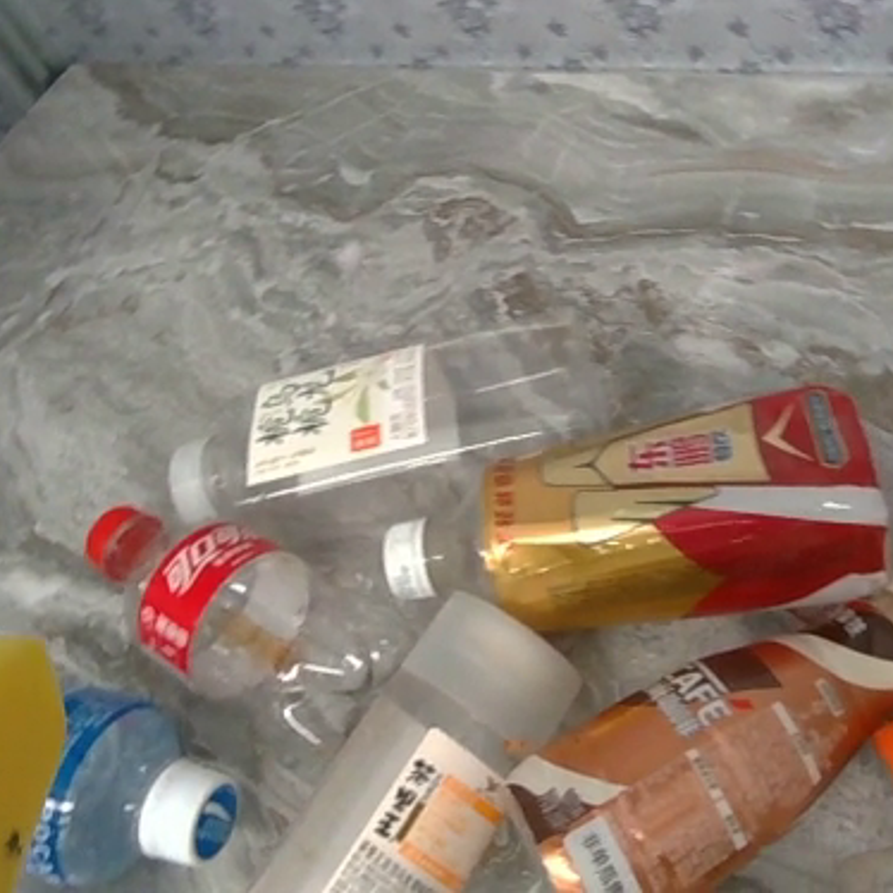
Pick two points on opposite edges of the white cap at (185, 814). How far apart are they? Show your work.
True span ~ 3.2 cm
Edges: (147, 799), (231, 833)
Apparent span = sqrt((231 - 147)**2 + (833 - 799)**2) = 91 px
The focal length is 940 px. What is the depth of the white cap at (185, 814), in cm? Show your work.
Distance from the camera = focal length * true span / apparent span = 940 * 3.2 / 91 = 33.1 cm
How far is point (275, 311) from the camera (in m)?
0.524
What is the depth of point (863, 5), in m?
0.512
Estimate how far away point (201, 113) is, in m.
0.674
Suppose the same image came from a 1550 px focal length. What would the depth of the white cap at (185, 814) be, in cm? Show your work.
Distance from the camera = focal length * true span / apparent span = 1550 * 3.2 / 91 = 54.5 cm
